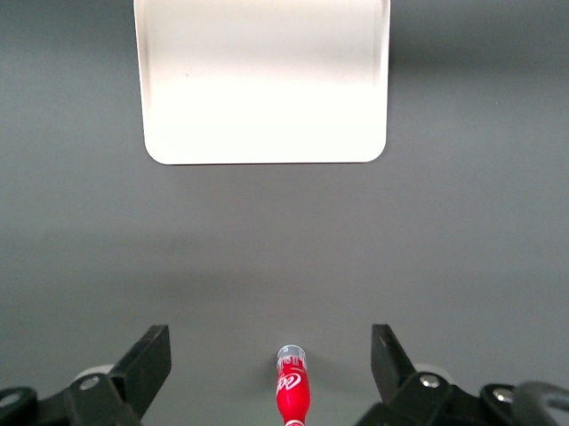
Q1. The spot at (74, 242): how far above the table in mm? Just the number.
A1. 0

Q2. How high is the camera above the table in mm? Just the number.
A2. 556

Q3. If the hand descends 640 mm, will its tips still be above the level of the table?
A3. no

